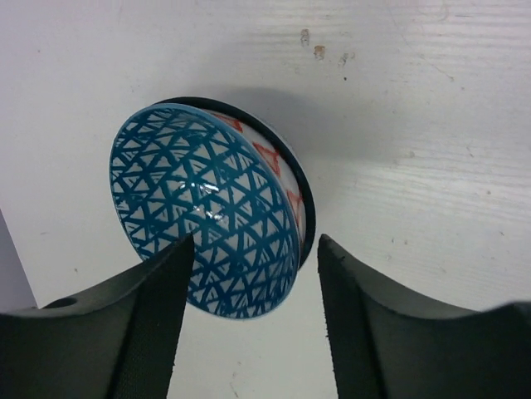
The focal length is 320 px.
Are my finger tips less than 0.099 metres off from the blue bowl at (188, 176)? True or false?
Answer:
true
